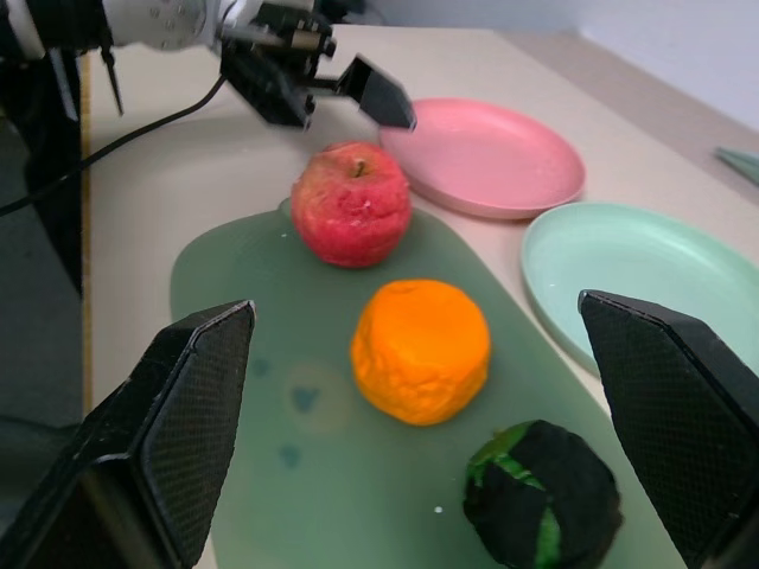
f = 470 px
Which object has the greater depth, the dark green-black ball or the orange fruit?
The orange fruit.
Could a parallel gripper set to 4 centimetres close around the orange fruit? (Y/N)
N.
